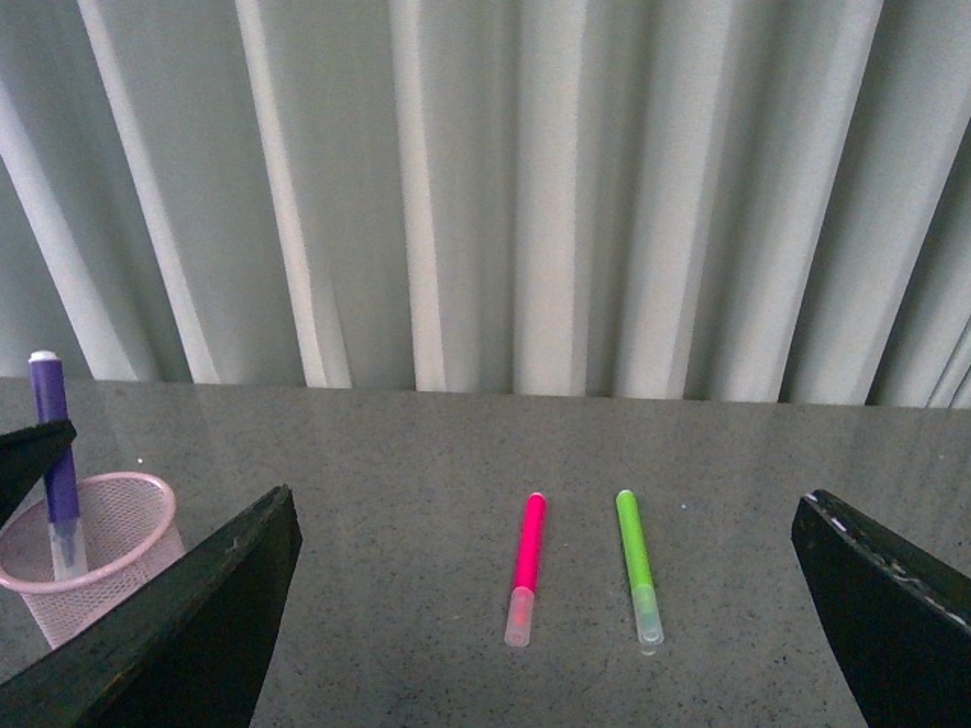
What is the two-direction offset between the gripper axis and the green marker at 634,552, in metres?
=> Right by 0.098 m; down by 0.260 m.
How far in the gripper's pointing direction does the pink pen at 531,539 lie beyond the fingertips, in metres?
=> 0.249 m.
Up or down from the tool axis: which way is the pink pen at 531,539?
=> Down.
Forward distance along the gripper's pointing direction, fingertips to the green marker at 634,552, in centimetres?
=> 23.5 cm.
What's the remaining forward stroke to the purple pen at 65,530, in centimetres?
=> 15.7 cm.
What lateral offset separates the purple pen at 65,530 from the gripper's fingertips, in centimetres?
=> Left by 23.3 cm.
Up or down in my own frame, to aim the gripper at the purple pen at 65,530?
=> Down.
